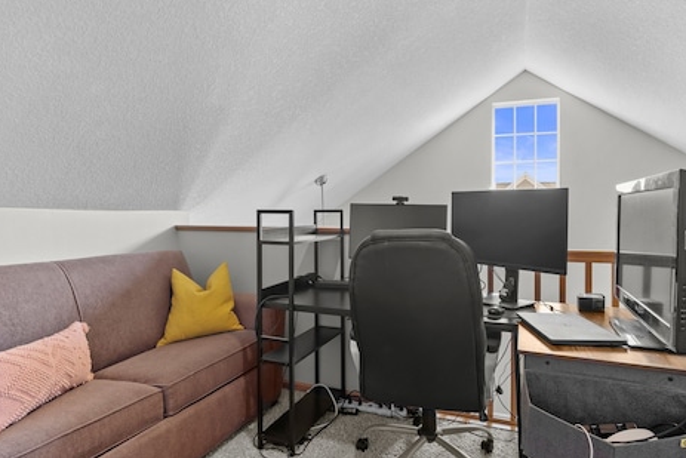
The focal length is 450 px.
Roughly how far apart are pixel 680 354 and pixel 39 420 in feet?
6.88

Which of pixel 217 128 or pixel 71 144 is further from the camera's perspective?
pixel 217 128

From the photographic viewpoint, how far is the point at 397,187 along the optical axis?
19.9 feet

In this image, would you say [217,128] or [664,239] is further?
[217,128]

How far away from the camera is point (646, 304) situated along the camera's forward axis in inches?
61.2

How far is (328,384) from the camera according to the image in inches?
112

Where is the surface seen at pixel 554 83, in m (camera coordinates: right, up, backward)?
(2.54, 1.74, -5.18)

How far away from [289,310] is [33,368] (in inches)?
39.7

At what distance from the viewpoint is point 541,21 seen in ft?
11.7

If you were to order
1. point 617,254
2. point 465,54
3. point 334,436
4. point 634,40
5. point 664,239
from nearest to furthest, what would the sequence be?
point 664,239
point 617,254
point 334,436
point 634,40
point 465,54

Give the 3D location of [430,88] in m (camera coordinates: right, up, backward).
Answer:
(0.81, 1.30, -4.02)

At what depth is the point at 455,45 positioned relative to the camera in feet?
11.4

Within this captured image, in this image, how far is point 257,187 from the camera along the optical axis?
3630 millimetres

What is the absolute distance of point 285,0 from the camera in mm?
2006

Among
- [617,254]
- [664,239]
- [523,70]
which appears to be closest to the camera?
[664,239]

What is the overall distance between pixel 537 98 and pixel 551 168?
88cm

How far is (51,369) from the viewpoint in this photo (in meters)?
1.77

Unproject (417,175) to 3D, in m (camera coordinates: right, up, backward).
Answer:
(1.01, 0.73, -5.94)

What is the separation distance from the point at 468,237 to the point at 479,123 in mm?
3787

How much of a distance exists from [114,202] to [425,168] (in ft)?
13.4

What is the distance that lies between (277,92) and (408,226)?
3.60 feet

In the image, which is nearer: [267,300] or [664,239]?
[664,239]

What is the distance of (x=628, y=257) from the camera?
1.78 m
